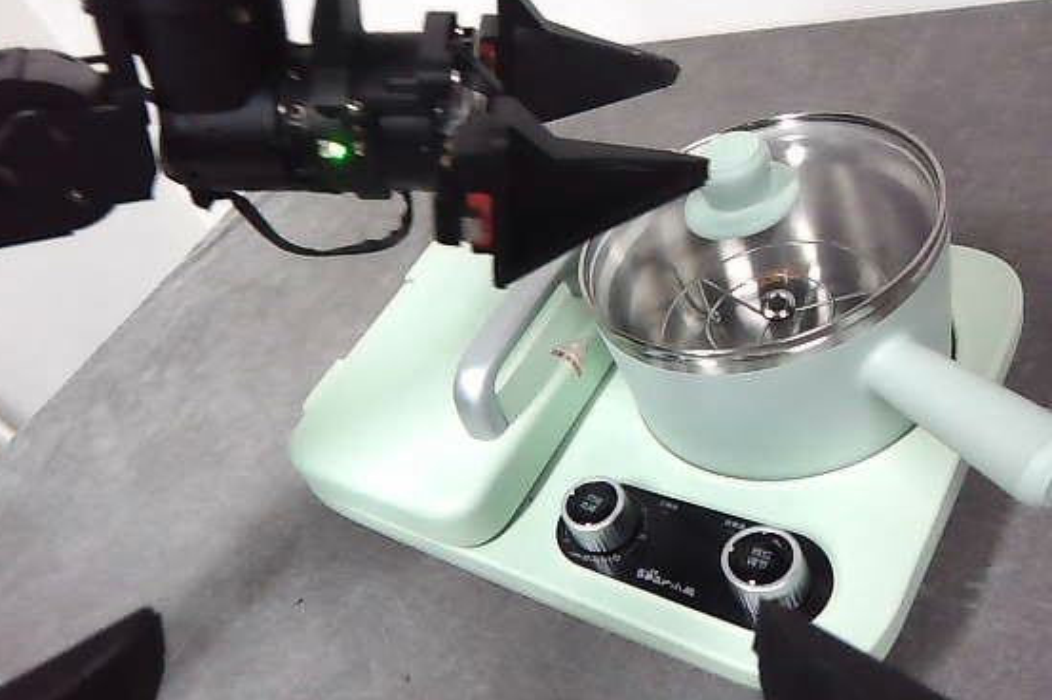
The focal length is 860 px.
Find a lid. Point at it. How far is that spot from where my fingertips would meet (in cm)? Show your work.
Where the fingertips would meet: at (465, 633), depth ≈ 12.3 cm
Lid: at (813, 231), depth ≈ 38.5 cm
Forward = object depth - fingertip depth = 38.5 - 12.3 = 26.2 cm
Right of the fingertips ≈ 15.7 cm
Down from the fingertips ≈ -11.7 cm
Total distance = √(forward² + right² + down²) = √(26.2² + 15.7² + (-11.7)²) = 32.7 cm
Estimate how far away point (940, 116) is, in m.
0.584
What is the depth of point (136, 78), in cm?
30.6
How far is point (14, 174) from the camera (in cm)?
29.7
